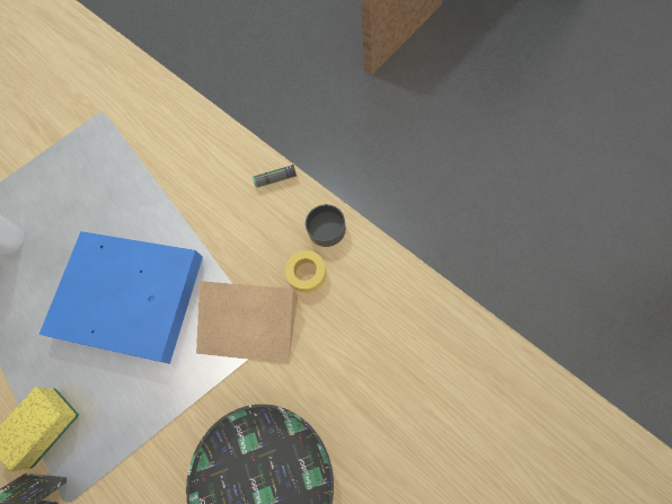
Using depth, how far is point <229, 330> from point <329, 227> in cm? 20
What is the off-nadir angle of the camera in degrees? 21
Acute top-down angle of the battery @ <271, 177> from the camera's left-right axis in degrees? 15
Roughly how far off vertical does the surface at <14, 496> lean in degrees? 20
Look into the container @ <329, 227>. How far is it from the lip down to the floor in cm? 2
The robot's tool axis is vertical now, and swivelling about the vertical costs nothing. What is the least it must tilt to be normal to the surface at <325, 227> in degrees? 0
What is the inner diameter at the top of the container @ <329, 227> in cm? 5
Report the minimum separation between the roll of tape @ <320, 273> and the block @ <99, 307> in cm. 13
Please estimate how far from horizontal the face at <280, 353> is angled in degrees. 22
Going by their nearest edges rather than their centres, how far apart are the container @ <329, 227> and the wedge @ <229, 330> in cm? 8
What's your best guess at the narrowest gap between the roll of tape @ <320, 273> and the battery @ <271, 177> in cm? 12
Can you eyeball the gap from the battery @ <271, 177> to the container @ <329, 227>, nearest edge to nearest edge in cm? 7
